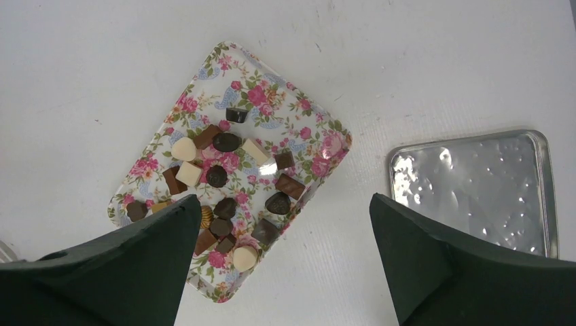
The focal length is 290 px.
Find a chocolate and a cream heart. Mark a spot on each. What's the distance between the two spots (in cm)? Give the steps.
Chocolate: at (217, 176), depth ~ 37.9 cm
Cream heart: at (244, 258), depth ~ 38.3 cm
Gap in the image plane ~ 11.3 cm
Depth gap = 38.3 - 37.9 = 0.4 cm
Distance = sqrt(gap in the image plane**2 + depth gap**2) = sqrt(11.3**2 + 0.4**2) = 11.3 cm
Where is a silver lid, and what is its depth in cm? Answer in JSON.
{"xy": [475, 183], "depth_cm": 36.7}
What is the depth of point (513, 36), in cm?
34.8
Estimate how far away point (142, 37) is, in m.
0.388
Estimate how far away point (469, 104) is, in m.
0.360
